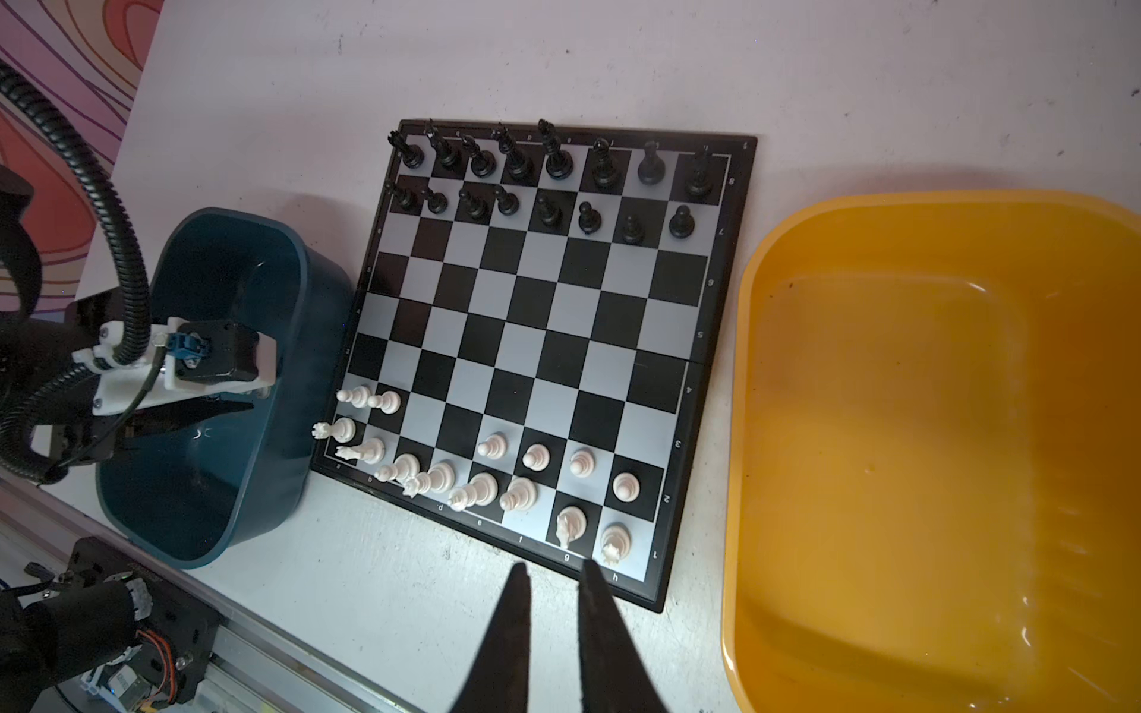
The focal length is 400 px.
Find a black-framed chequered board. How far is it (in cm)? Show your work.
Position in the image: (536, 333)
Edges: (354, 303), (708, 374)
Size in pixels = √((708 − 354)² + (374 − 303)²) = 361 px
True size ≈ 27.6 cm
Depth = focal length × true size / size in pixels = 400 × 27.6 / 361 = 30.6 cm
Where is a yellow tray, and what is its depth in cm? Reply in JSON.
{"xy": [933, 538], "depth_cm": 21.5}
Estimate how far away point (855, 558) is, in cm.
22.4
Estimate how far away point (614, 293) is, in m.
0.269
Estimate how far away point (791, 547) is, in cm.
23.3
